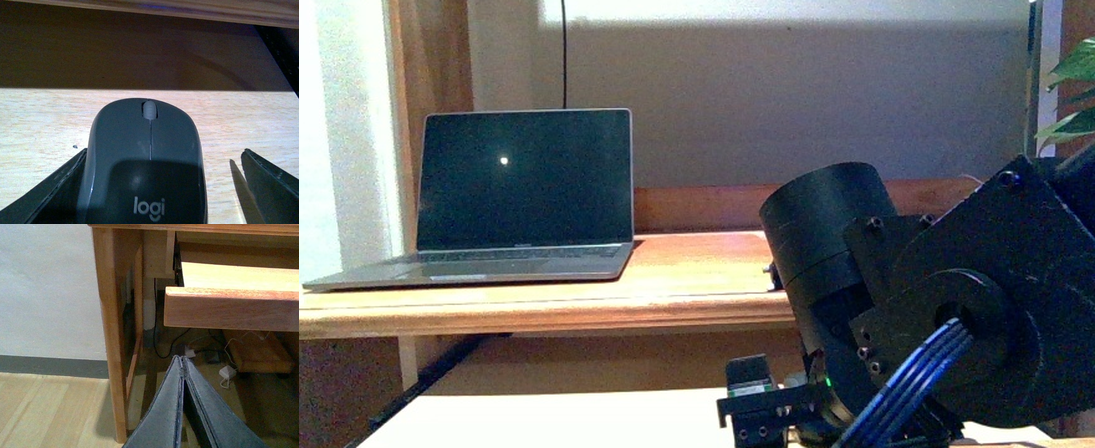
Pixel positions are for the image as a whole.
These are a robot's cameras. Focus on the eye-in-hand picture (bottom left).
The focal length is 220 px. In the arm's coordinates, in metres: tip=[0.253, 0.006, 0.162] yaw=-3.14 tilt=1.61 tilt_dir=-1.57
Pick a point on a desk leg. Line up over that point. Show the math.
Desk leg: at (110, 331)
Going straight down, the gripper lands at: (171, 445)
Gap right in the picture ≈ -0.114 m
Gap up in the picture ≈ 0.358 m
Picture right, in the arm's axes = (cos(yaw), sin(yaw)) = (cos(-3.14), sin(-3.14)) = (-1.000, -0.002)
Picture up, in the arm's axes = (-sin(yaw), cos(yaw)) = (0.002, -1.000)
Move = gap right × picture right + gap up × picture up = -0.114 × (-1.000, -0.002) + 0.358 × (0.002, -1.000) = (0.115, -0.358) m
Target = tip + move = (0.253, 0.006) + (0.115, -0.358) = (0.368, -0.352) m
Length of the move = √(0.115² + (-0.358)²) = 0.376 m
Already lined up (within 0.02 m)? 0.376 ≥ 0.02, so no
